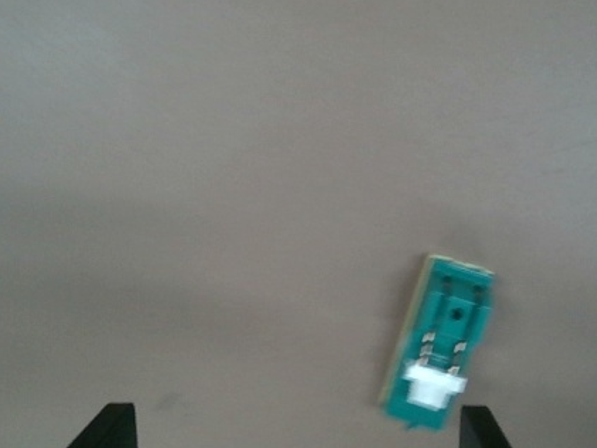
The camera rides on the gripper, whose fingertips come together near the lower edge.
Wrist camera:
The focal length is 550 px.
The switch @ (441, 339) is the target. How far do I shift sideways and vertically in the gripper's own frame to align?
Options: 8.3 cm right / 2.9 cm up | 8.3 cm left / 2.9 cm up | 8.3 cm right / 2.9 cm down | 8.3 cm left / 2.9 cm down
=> 8.3 cm right / 2.9 cm down
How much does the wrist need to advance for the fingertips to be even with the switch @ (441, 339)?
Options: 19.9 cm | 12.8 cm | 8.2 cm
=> 19.9 cm
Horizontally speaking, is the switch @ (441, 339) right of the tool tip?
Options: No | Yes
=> Yes
